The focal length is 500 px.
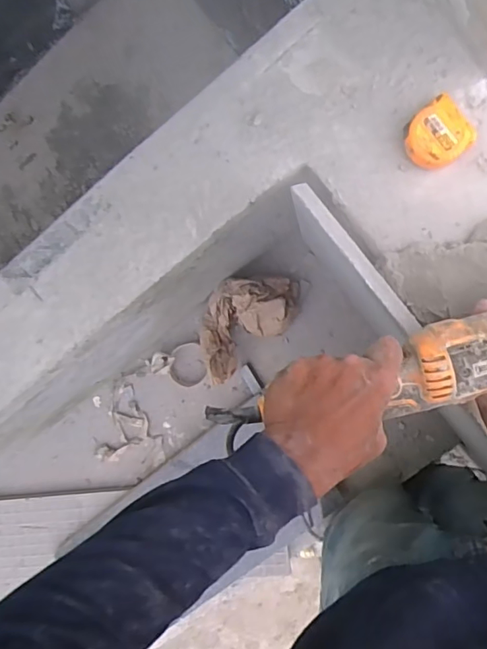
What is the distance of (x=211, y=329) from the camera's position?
854 millimetres

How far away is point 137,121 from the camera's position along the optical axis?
5.489 ft

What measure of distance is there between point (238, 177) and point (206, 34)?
133.6 cm

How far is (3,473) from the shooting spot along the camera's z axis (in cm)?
99.7

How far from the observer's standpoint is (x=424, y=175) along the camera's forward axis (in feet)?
1.696

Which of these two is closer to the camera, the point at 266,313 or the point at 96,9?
the point at 266,313

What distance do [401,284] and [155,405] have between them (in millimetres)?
576

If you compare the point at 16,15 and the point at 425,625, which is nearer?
the point at 425,625

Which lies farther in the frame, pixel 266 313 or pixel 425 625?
pixel 266 313

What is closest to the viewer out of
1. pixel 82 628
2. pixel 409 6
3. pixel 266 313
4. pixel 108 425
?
pixel 82 628

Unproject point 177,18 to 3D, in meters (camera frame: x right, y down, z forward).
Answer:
(-0.216, -1.008, 1.644)

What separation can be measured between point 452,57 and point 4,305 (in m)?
0.558

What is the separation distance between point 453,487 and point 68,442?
73.1 cm

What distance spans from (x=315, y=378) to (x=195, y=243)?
0.247 meters

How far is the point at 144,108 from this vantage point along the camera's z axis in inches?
65.81

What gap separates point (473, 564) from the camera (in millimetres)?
403

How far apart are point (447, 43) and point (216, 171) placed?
265 millimetres

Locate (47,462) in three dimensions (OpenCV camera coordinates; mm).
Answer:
(-401, 283, 1023)

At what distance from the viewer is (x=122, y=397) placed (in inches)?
37.15

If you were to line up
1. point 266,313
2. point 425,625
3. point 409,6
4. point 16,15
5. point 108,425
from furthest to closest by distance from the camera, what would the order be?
point 16,15, point 108,425, point 266,313, point 409,6, point 425,625

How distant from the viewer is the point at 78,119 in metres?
1.772

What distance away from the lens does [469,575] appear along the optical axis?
1.271 feet

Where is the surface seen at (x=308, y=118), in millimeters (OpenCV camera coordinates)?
(69, -219, 531)
